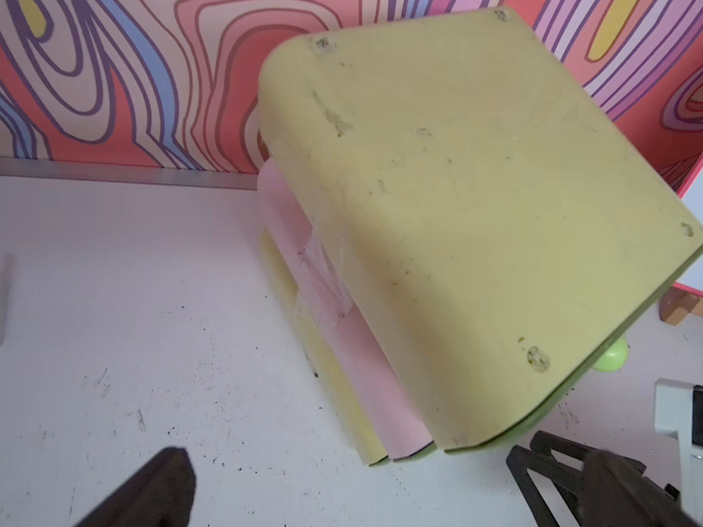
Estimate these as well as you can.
Give the depth of point <113, 298> relative to the camera. Roughly is fine.
35 cm
Give the depth of point <427, 7> relative to the camera. Roughly is fine.
32 cm
Give the depth of point <512, 86> relative to the camera. Roughly is fine.
21 cm
Give the depth of point <396, 106> relative to the camera. Roughly is fine.
19 cm
Give the depth of point <635, 475> relative to the camera. Roughly is fine.
8 cm
Give the depth of point <256, 116> relative to the camera. Roughly is fine.
40 cm
